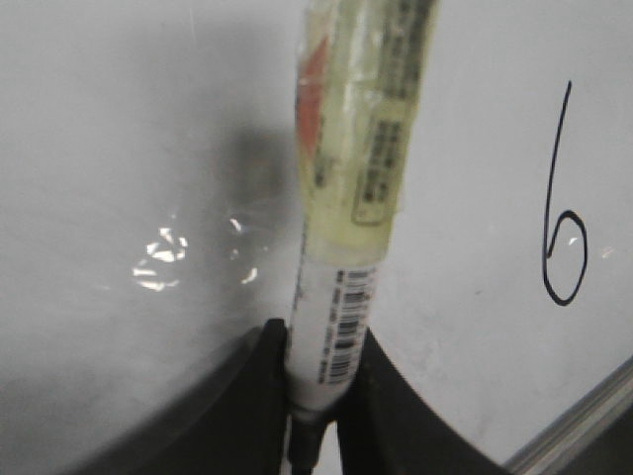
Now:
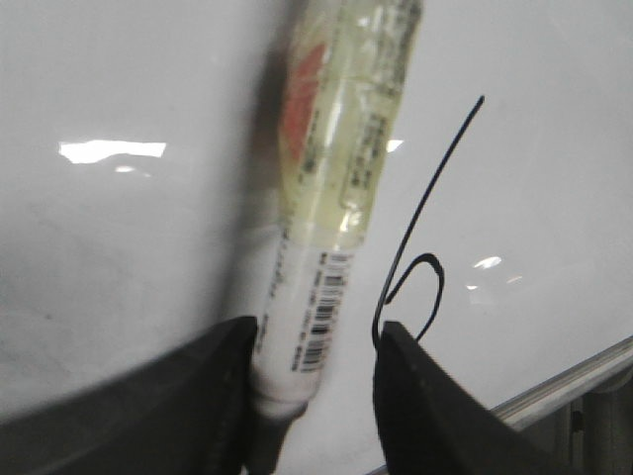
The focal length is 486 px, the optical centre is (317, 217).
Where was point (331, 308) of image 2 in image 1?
moved
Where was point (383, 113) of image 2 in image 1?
moved
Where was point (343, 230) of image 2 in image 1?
moved
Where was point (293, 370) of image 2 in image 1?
moved
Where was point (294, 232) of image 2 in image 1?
moved
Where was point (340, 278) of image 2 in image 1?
moved
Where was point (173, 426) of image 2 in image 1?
on the gripper
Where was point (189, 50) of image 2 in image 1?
hidden
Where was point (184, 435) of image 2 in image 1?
on the gripper
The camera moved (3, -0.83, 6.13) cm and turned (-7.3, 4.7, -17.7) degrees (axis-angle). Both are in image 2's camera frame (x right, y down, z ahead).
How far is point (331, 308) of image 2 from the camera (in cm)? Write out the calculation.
Match in image 1: it moved, so can't triangulate
Depth by eye ≈ 10.5 cm
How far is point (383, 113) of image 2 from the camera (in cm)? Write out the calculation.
Match in image 1: it moved, so can't triangulate
Depth by eye ≈ 10.0 cm
